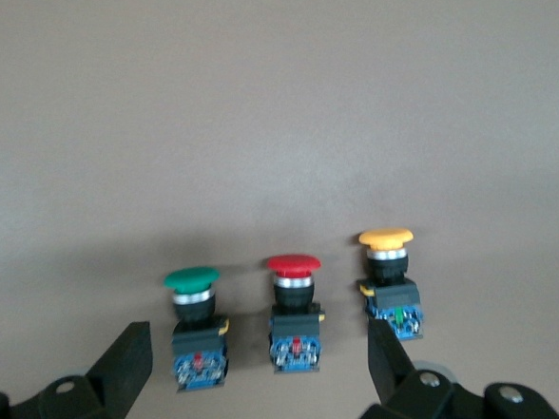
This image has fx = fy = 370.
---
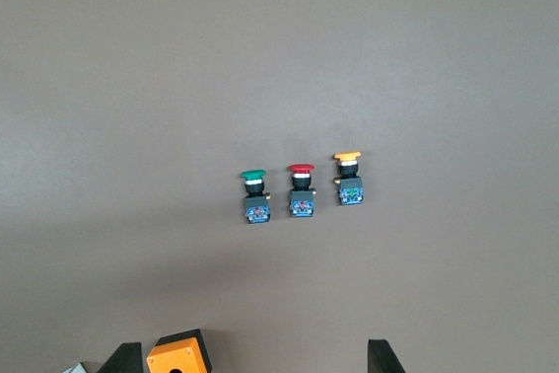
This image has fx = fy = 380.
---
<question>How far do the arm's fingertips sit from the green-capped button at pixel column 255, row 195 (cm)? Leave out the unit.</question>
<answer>42.0</answer>
